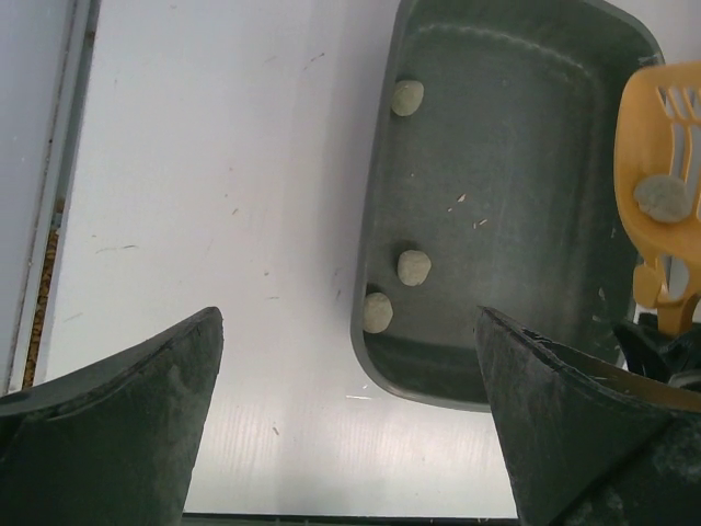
Depth check: is the spot at column 573, row 215 in front of the spot at column 645, row 466 from the camera's point of view? (yes/no)
=> No.
Does the spot at column 58, row 233 appear closer to the camera than the spot at column 595, row 163 in this picture? (yes/no)
=> Yes.
How far from the camera would you say the spot at column 395, row 442 is, in centimetres? Use a full sentence.
=> The depth of the spot at column 395, row 442 is 40.1 centimeters.
